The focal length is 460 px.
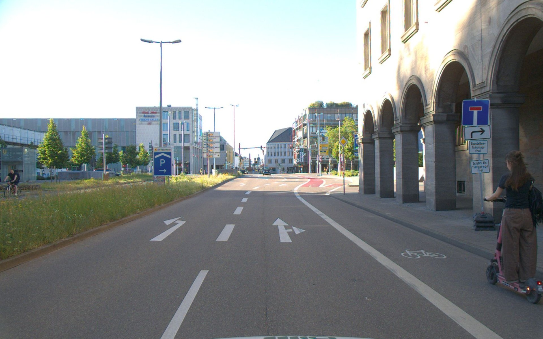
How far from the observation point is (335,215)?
15.6 meters

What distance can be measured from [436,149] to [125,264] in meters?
11.3

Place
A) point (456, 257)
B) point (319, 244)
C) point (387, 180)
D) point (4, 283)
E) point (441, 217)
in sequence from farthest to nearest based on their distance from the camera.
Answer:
1. point (387, 180)
2. point (441, 217)
3. point (319, 244)
4. point (456, 257)
5. point (4, 283)

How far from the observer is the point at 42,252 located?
784 centimetres

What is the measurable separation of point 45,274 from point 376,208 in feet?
41.0

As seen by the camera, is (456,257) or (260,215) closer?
(456,257)

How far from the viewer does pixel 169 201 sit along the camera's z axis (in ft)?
63.2

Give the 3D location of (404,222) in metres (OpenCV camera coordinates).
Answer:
(3.70, 1.53, 13.16)

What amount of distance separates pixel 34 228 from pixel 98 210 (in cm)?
312

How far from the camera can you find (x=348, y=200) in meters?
21.7

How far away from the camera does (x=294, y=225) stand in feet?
41.4

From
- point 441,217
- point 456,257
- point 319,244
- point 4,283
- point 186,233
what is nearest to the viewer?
point 4,283

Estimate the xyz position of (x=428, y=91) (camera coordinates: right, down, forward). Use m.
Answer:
(5.31, -2.50, 15.87)

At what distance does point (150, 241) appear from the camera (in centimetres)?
964

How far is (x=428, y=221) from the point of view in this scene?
41.1 ft

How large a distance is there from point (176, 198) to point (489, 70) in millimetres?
13655

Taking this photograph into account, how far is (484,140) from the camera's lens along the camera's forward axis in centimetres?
1099

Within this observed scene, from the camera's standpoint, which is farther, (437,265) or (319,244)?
(319,244)

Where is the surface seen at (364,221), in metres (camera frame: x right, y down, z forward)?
(2.70, 1.58, 13.93)

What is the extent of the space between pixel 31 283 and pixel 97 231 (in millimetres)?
4521

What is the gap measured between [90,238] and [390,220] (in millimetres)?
8750

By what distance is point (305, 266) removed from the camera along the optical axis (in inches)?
289
